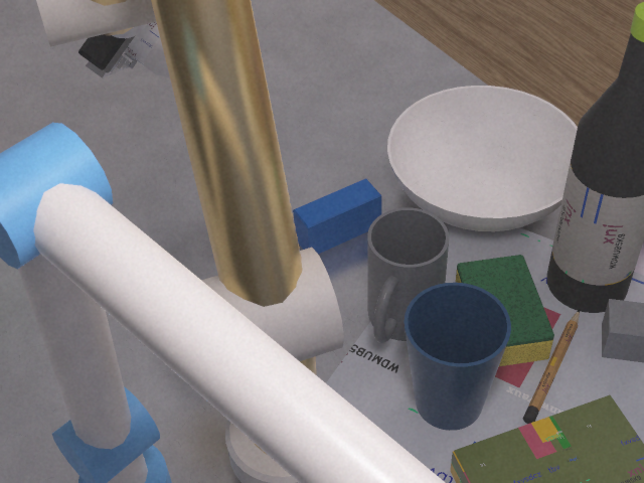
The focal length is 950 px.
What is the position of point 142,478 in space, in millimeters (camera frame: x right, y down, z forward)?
(-139, 184, 737)

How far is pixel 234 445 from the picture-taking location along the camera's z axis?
29.92 inches

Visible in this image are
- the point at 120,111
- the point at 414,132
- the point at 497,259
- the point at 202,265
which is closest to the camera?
the point at 497,259

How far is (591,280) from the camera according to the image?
84.7 centimetres

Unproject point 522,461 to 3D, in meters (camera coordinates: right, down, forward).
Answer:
(0.157, 0.172, 0.743)

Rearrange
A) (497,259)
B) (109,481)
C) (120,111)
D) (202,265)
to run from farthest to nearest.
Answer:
(120,111), (202,265), (497,259), (109,481)

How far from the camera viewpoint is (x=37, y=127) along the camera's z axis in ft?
3.594

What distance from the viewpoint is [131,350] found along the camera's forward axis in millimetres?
873

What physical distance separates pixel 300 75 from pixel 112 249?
2.375 ft

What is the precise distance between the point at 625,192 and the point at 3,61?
2.588 feet

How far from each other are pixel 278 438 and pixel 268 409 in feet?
0.044

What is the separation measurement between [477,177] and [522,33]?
1505 millimetres

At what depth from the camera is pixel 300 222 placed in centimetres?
92.2

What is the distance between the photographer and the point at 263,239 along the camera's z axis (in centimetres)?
60.5

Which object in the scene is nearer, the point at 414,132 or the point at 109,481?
the point at 109,481

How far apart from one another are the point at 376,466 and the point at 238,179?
0.240 meters

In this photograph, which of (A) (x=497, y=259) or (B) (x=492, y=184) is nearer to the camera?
(A) (x=497, y=259)

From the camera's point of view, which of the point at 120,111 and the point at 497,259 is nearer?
the point at 497,259

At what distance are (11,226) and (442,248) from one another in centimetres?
45.7

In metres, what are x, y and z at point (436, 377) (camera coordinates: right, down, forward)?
(0.089, 0.106, 0.735)

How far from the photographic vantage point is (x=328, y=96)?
1113 mm

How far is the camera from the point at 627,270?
0.845 meters

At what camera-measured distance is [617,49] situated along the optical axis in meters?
2.335
